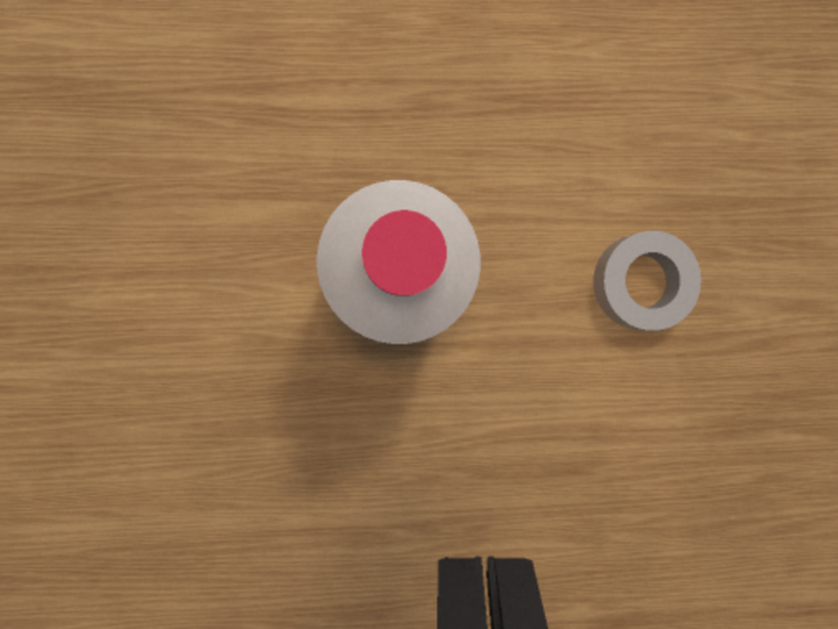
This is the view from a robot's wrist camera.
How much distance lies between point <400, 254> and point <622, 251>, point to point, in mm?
188
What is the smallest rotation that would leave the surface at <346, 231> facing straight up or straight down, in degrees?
55
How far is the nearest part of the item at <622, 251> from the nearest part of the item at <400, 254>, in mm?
84
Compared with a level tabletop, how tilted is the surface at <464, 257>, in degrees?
55
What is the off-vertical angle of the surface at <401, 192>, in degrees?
35
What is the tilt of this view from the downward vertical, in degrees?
4
